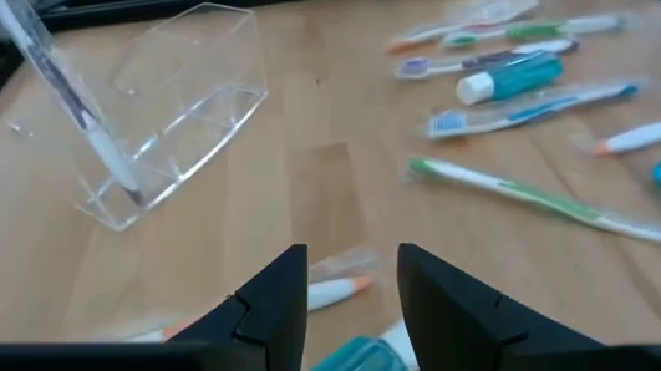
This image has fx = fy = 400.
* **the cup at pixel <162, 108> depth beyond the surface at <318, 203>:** 9 centimeters
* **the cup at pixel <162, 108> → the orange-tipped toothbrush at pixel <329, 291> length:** 25 centimeters
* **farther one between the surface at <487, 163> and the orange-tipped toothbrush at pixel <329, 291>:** the surface at <487, 163>
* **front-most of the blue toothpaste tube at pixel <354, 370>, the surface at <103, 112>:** the blue toothpaste tube at pixel <354, 370>
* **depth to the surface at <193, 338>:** 6 centimeters
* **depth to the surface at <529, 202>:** 27 centimeters
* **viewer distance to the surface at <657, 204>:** 26 centimeters
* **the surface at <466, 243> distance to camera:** 25 centimeters
